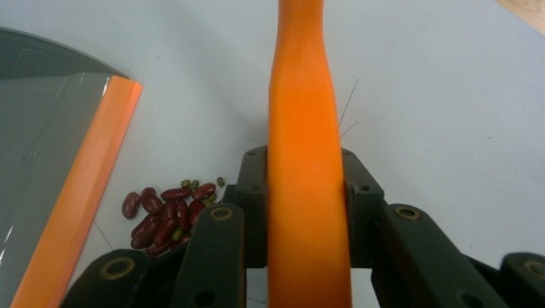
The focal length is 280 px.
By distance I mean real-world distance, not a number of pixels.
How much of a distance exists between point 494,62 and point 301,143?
0.18 meters

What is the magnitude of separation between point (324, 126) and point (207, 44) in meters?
0.12

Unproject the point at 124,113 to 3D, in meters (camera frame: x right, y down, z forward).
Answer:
(-0.083, -0.022, 0.156)

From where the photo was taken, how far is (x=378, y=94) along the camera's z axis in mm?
174

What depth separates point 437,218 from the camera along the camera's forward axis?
0.490 ft

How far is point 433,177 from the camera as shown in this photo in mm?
157

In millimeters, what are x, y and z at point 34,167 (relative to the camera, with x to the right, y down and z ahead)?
(-128, 7, 149)

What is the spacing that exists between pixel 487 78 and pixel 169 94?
0.671ft

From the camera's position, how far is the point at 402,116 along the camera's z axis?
0.17 metres

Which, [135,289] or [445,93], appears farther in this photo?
[445,93]

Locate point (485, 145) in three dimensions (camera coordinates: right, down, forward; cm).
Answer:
(12.7, -0.5, 16.6)

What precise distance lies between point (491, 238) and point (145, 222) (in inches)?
7.07

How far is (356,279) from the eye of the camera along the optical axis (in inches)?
5.08

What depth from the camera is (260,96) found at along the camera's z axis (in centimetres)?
17.0

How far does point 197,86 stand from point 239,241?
130 mm

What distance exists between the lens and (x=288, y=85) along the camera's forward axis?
9.6cm

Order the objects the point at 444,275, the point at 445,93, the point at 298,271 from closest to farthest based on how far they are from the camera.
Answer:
the point at 444,275, the point at 298,271, the point at 445,93

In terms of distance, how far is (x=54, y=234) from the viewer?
13.3 cm

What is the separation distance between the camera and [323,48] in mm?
106

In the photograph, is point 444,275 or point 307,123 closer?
point 444,275

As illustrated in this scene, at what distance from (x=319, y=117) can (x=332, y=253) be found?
0.04 metres

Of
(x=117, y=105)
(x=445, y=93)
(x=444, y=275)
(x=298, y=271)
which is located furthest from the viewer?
(x=445, y=93)

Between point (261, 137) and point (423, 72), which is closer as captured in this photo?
point (261, 137)
